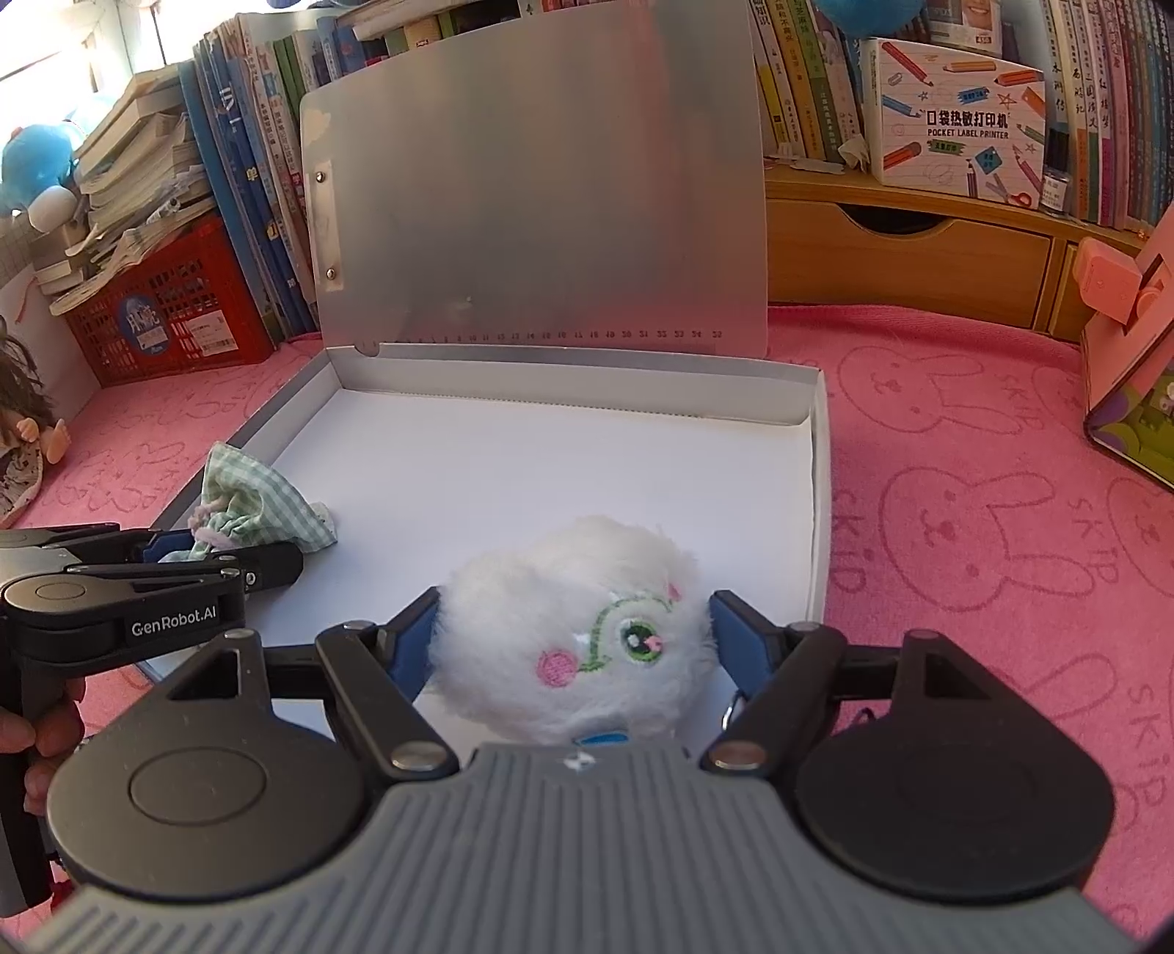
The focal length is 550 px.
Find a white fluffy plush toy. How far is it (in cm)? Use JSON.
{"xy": [580, 632], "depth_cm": 10.9}
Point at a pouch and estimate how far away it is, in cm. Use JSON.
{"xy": [257, 507], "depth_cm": 19.7}
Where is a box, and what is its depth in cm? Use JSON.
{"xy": [514, 441], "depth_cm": 26.5}
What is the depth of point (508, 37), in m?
0.240
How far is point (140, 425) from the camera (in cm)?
40.9
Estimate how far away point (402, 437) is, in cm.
28.3
